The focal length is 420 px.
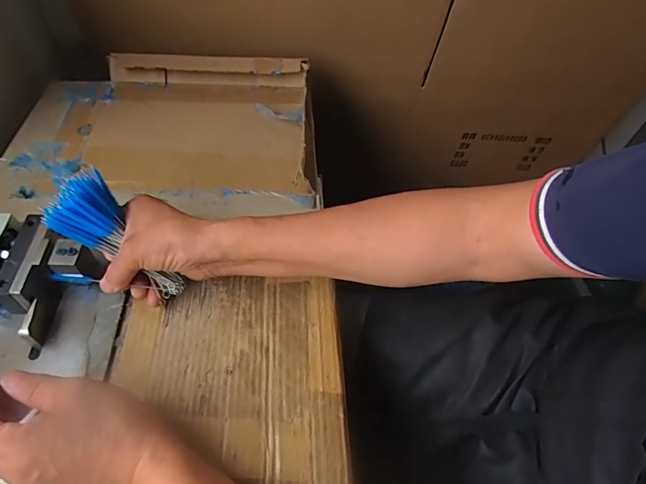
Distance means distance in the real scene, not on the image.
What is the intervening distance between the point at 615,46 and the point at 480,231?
0.624m

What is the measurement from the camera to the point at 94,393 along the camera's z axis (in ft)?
0.943

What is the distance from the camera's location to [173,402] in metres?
0.352

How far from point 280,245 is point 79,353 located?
0.211 metres

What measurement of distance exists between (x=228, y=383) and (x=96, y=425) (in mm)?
118

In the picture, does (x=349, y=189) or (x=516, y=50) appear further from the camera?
(x=349, y=189)

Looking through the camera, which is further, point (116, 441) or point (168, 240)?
point (168, 240)

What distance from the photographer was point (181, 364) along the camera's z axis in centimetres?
37.5

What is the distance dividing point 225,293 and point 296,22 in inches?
19.66

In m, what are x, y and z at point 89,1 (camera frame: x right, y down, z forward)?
(-0.369, -0.379, 0.644)

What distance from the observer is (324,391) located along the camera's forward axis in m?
0.378

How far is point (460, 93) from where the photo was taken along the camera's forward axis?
0.827m

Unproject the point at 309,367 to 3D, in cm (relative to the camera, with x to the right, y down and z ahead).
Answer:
(-1.3, 11.9, 39.0)

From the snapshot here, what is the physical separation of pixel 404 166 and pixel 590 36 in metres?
0.404

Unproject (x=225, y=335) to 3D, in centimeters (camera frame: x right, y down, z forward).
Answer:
(-9.6, 9.2, 39.9)

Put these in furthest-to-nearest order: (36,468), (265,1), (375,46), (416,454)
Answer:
(375,46) > (265,1) > (416,454) > (36,468)

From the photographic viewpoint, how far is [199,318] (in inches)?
16.04

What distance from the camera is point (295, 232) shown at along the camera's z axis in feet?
1.202

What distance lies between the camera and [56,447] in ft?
0.854

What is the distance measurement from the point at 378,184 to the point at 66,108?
67.0cm

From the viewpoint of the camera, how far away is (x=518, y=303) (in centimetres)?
47.4

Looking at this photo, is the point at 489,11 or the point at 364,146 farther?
the point at 364,146

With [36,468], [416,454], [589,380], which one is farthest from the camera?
[416,454]
